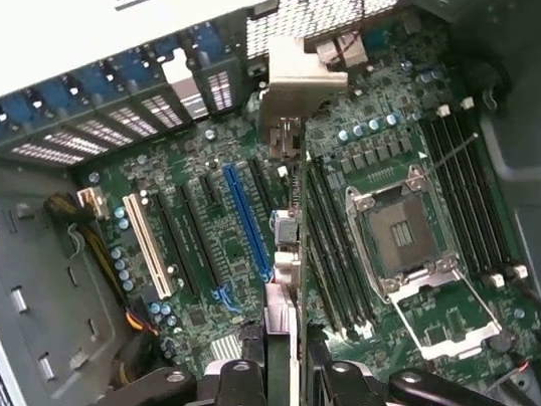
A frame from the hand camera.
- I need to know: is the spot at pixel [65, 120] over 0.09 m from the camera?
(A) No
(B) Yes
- B
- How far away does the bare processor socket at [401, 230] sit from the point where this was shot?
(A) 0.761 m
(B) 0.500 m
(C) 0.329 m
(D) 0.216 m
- C
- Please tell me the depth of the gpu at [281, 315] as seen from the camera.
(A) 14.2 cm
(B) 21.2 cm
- A
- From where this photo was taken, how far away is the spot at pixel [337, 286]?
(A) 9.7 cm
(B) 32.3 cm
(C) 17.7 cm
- B
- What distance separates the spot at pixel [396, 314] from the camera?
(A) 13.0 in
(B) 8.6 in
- A
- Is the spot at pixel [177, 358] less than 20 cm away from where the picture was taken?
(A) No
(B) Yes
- A
